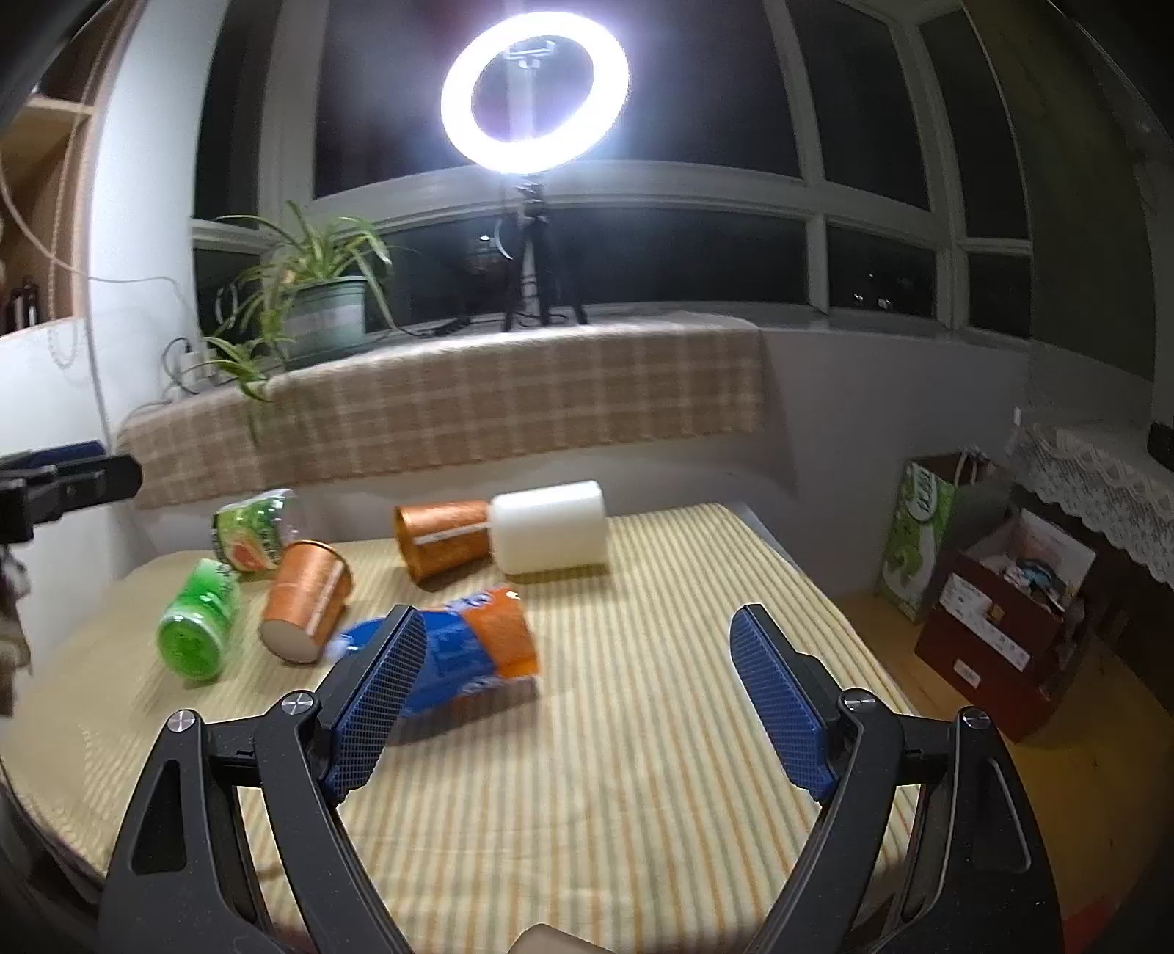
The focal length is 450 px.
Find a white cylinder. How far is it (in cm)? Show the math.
Location: (551, 527)
Edge pixels: (490, 542), (607, 524)
Size in the image = √((607 − 490)² + (542 − 524)²) = 118 px
True size ≈ 9.7 cm
Depth = focal length × true size ÷ size in the image = 450 × 9.7 ÷ 118 = 37.0 cm
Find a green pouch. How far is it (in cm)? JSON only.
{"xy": [254, 533], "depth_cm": 36.3}
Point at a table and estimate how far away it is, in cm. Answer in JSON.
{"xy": [624, 771], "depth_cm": 20.7}
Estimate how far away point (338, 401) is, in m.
0.44
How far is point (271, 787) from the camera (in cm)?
4.7
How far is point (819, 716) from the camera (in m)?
0.07
